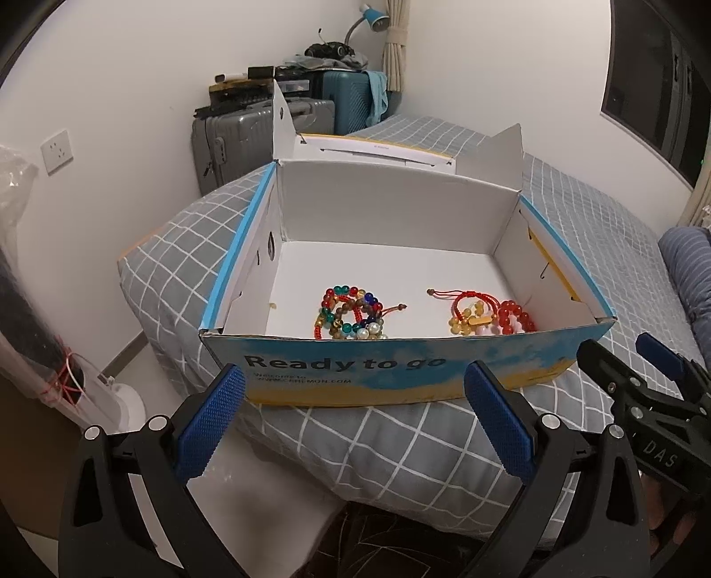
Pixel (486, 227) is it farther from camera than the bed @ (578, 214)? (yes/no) No
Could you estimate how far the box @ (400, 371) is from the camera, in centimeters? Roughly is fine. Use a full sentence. The camera sees the box @ (400, 371) at a depth of 17 cm.
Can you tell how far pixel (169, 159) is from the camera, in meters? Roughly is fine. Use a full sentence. The estimated depth of pixel (169, 159) from the camera is 0.62 m.
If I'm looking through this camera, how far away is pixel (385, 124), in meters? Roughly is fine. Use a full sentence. In this image, the depth of pixel (385, 124) is roughly 0.99 m.
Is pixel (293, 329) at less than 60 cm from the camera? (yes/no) Yes
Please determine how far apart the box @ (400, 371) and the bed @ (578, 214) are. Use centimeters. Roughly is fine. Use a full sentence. The distance of the box @ (400, 371) from the bed @ (578, 214) is about 100 cm.
